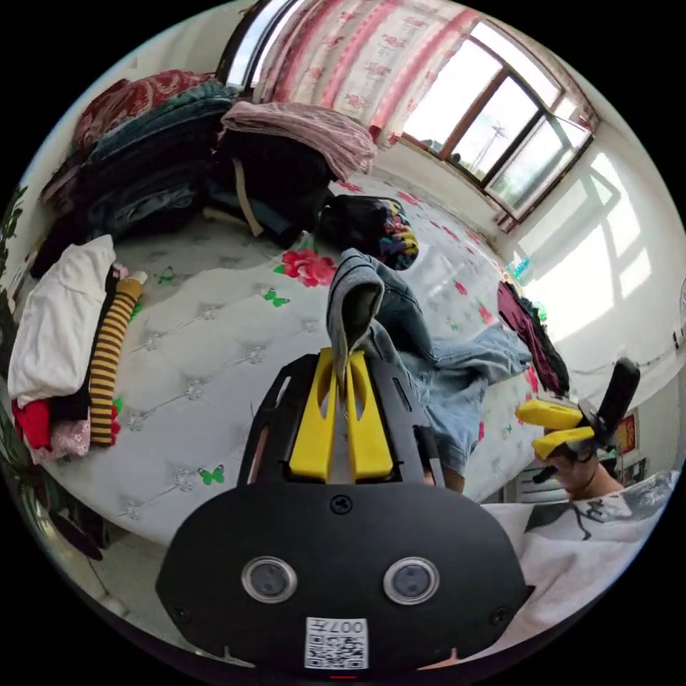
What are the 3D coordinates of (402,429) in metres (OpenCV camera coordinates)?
(0.023, 0.031, 0.075)

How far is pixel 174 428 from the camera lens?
0.215 m

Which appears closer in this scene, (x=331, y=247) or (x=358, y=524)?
(x=358, y=524)

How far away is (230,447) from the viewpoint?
0.793 feet

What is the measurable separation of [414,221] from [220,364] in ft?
3.744

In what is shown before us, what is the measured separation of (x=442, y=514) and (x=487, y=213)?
2.598m

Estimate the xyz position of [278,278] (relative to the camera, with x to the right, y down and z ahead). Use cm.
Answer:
(-14.9, -15.8, 41.5)

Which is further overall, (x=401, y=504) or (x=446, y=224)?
(x=446, y=224)

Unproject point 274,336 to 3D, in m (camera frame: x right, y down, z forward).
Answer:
(-0.128, -0.025, 0.350)

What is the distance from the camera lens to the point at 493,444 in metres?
0.430

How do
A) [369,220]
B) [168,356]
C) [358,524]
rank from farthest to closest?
[369,220] → [168,356] → [358,524]

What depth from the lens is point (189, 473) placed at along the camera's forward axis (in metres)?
0.194

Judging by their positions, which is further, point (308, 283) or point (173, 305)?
point (308, 283)

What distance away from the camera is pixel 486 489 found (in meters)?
0.366

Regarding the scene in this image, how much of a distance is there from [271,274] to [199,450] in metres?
0.367

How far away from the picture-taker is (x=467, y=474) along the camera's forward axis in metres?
0.358

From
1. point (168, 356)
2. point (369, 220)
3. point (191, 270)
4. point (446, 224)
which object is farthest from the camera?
point (446, 224)

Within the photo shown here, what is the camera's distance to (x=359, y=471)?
0.200ft

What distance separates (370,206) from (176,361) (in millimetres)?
640

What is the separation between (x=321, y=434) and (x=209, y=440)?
0.264 m

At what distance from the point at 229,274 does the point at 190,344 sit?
178 millimetres

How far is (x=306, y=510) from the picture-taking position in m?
0.044

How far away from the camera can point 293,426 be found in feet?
0.244
